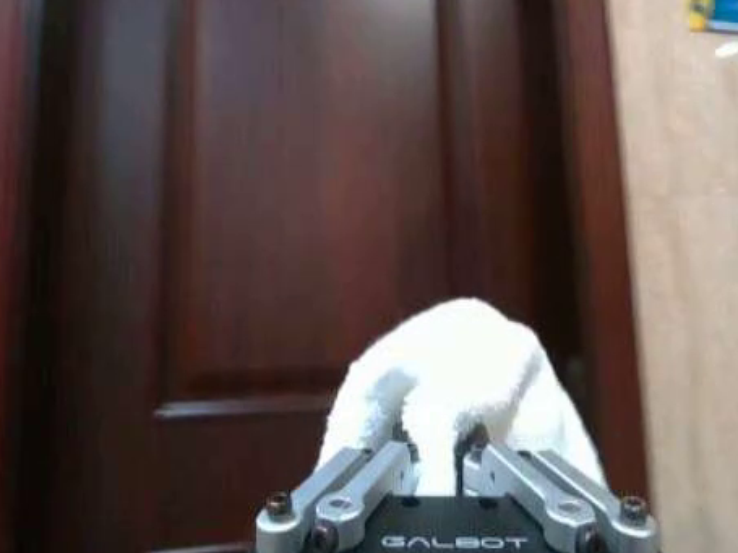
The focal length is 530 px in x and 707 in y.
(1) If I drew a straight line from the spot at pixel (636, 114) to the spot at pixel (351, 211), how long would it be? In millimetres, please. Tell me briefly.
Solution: My estimate is 430 millimeters.
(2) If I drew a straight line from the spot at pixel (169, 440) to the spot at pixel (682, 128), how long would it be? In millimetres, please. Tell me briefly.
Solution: My estimate is 789 millimeters.
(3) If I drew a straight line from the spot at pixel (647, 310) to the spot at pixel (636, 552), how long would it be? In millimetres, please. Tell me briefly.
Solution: My estimate is 665 millimeters.
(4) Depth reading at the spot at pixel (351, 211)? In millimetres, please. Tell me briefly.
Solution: It's roughly 766 millimeters from the lens.
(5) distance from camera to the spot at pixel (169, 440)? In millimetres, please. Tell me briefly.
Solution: 700 millimeters, roughly.
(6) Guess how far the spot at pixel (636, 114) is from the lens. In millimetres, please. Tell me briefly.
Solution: About 737 millimeters from the camera.
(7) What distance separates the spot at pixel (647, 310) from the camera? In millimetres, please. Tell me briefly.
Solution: I'd estimate 695 millimeters.
